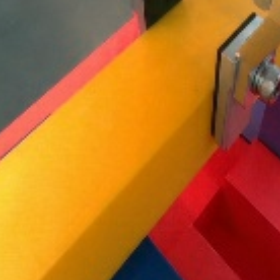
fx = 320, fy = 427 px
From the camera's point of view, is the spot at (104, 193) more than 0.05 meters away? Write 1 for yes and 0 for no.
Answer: 1
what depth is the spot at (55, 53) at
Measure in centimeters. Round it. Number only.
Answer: 35
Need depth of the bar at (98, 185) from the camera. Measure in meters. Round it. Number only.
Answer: 0.10
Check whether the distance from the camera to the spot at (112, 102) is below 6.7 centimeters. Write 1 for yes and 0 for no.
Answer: 0
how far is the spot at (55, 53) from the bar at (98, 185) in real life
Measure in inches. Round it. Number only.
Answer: 11
